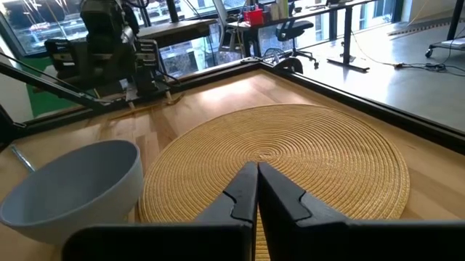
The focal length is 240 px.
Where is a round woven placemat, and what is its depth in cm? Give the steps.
Location: (320, 145)
Edges: (153, 164), (403, 160)
Size in pixels = √((403 - 153)² + (164 - 160)²) = 250 px
Real size ≈ 36.9 cm
Distance = focal length · real size / size in pixels = 240 · 36.9 / 250 = 35.4 cm
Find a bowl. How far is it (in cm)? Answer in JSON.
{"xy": [80, 194], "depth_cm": 30.6}
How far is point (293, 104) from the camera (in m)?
0.504
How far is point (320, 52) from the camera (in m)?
3.770
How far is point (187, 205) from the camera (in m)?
0.299
